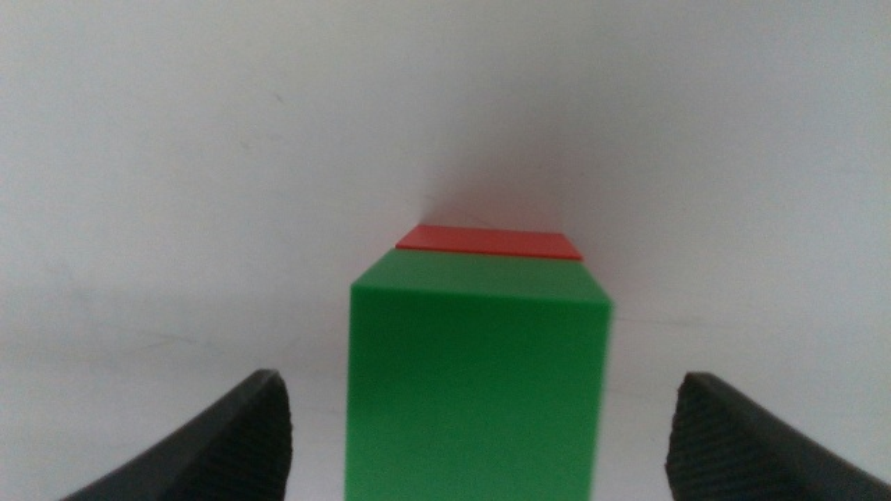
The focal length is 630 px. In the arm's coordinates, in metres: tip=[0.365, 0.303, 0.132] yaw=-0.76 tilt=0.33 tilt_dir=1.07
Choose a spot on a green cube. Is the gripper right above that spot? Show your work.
Green cube: at (478, 375)
Going straight down, the gripper lands at: (475, 419)
Error right in the image ≈ 0.002 m
Error up in the image ≈ 0.008 m
Image right, in the arm's axes = (cos(yaw), sin(yaw)) = (cos(-0.76), sin(-0.76)) = (0.725, -0.689)
Image up, in the arm's axes = (-sin(yaw), cos(yaw)) = (0.689, 0.725)
Move = error right · image right + error up · image up = 0.002 · (0.725, -0.689) + 0.008 · (0.689, 0.725) = (0.007, 0.004) m
Target = tip + move = (0.365, 0.303) + (0.007, 0.004) = (0.372, 0.307) m
Length of the move = √(0.007² + 0.004²) = 0.008 m
Lined up (within 0.02 m)? 0.008 < 0.02, so yes
